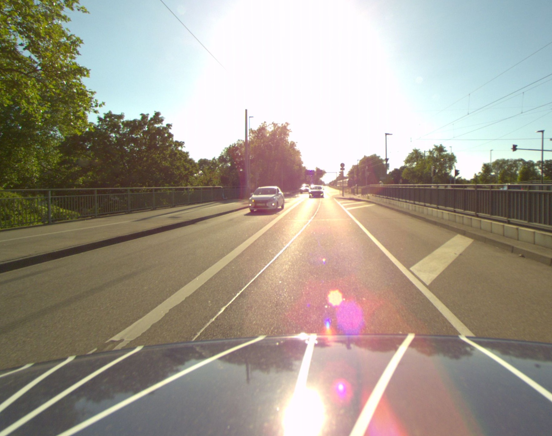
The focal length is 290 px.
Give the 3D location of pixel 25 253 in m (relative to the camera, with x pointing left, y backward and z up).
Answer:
(5.90, -7.93, -0.80)

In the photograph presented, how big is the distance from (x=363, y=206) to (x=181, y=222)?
36.9 ft

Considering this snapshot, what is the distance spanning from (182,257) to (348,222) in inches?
263

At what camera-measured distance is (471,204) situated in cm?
798

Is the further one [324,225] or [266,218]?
[266,218]

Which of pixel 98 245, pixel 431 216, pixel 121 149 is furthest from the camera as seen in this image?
pixel 121 149

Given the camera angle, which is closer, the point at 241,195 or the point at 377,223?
the point at 377,223

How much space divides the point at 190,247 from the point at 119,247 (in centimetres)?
228

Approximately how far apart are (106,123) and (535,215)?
114 ft

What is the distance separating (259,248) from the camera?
7.98m

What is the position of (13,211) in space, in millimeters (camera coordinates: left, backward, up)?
(9891, -12574, 319)

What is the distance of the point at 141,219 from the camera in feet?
47.2

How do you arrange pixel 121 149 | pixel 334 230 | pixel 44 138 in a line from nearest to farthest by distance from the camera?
pixel 334 230
pixel 121 149
pixel 44 138

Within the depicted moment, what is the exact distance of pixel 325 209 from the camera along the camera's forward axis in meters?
17.7

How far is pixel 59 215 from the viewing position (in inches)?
630

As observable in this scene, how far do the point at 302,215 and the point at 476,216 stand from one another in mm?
8778

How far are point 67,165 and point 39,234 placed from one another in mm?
22411

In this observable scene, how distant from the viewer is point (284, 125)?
51.5 m

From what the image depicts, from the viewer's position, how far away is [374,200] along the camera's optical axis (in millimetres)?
21661

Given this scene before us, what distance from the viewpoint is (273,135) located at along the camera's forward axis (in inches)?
1969

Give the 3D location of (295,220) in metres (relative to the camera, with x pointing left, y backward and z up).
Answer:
(-1.00, -13.47, -0.08)

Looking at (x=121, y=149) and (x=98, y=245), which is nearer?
(x=98, y=245)

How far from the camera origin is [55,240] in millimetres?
9571
